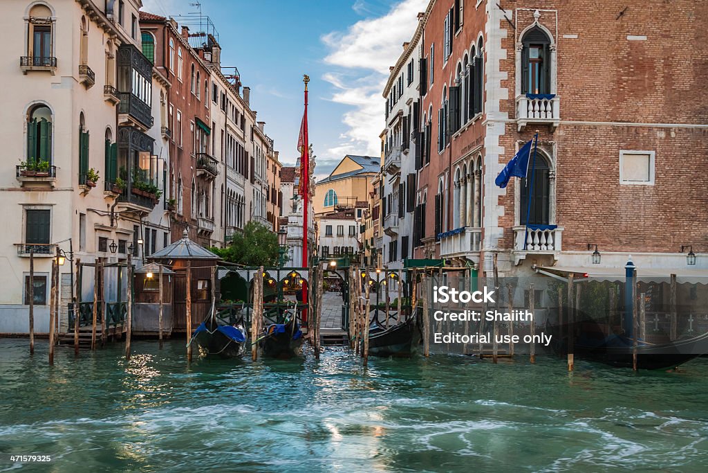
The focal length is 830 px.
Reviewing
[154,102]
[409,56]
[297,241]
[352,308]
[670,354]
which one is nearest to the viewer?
[670,354]

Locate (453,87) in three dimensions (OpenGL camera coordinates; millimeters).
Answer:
(2665, 3965, -22172)

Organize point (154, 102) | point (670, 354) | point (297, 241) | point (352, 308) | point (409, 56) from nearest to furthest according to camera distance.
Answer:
point (670, 354), point (352, 308), point (154, 102), point (409, 56), point (297, 241)

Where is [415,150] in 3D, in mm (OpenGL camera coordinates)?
(2214, 3067, -29734)

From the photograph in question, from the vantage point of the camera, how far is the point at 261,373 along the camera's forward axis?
56.5 ft

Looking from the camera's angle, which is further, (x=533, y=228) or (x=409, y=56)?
(x=409, y=56)

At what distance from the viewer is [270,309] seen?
24812 mm

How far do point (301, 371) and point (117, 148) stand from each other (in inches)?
390

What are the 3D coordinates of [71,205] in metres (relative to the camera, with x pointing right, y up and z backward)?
(-7.07, 0.78, -20.81)

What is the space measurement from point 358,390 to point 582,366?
17.2ft

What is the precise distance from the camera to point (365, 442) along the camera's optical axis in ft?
36.7

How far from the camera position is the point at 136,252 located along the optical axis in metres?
26.0

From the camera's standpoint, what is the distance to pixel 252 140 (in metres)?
48.2

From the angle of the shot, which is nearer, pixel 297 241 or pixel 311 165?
pixel 311 165

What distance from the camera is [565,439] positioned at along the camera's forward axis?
37.1ft

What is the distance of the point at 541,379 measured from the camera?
15.9 m

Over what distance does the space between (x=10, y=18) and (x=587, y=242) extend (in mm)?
14996

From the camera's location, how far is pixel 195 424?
1224 centimetres

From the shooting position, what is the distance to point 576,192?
1867cm

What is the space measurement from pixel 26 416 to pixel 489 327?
946 cm

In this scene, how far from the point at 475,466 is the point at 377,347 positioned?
945 cm

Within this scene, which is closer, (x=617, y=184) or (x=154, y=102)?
(x=617, y=184)

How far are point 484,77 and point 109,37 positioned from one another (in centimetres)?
1105
